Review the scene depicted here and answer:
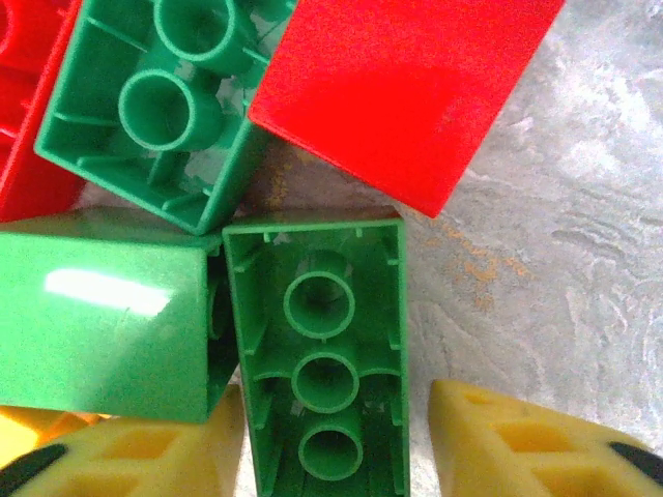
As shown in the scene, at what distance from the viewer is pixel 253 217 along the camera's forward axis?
0.266 ft

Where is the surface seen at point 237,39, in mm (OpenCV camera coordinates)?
(-16, -34, 66)

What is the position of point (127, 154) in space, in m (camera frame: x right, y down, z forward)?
(-0.042, -0.019, 0.082)

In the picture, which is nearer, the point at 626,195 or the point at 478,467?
the point at 478,467

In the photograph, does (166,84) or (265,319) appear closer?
(166,84)

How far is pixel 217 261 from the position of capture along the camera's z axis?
7.3 cm

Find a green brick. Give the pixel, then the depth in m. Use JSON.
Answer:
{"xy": [321, 342], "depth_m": 0.081}

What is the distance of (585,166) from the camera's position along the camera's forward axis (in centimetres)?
8.7

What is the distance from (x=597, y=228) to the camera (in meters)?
0.090

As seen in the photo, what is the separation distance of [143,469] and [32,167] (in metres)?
0.057

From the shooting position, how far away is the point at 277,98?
2.23 inches

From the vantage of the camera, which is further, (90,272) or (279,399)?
(279,399)

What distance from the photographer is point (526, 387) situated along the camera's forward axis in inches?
3.91

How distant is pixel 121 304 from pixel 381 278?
0.052 m

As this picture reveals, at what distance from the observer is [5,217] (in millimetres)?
74

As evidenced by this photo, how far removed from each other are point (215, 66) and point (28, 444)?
0.082 m

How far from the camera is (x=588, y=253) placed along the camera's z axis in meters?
0.091

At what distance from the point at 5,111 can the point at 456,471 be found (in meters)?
0.105
